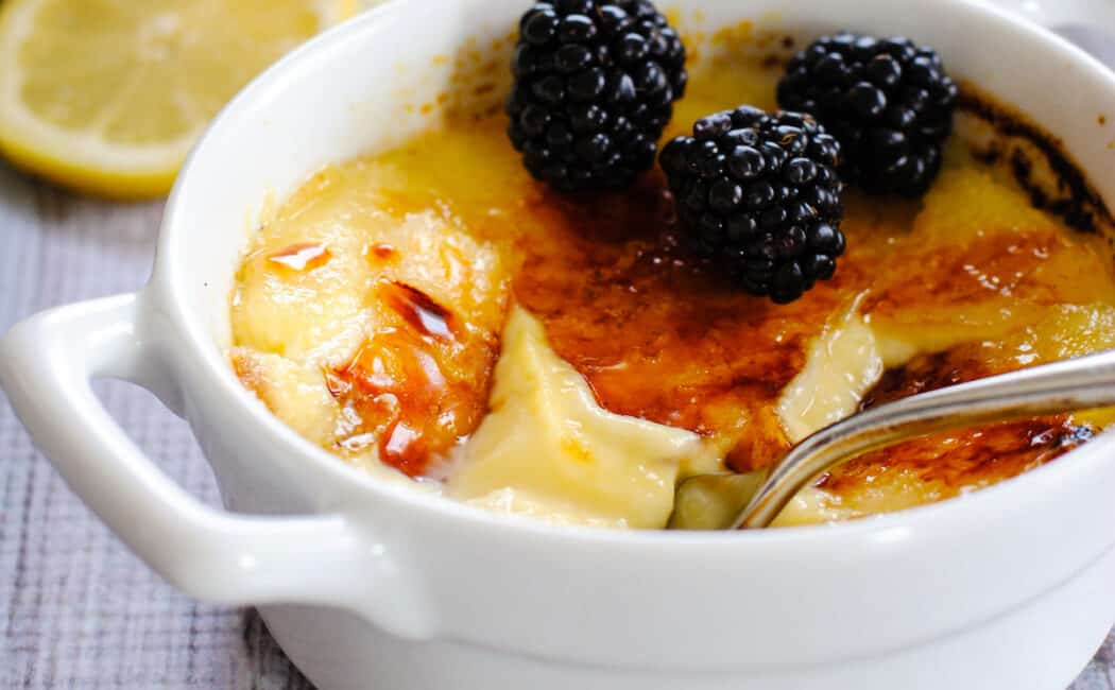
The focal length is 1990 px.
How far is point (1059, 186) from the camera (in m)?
0.277
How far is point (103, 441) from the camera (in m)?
0.212
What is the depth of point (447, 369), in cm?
25.4
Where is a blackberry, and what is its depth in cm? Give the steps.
Position in the image: (760, 197)
Opposite edges: (705, 117), (815, 280)
Span in pixels = sqrt((815 - 705)^2 + (280 - 117)^2) = 197 px
True span: about 2.5 cm
Depth = focal length * true span / span in pixels = 1990 * 2.5 / 197 = 25.3 cm
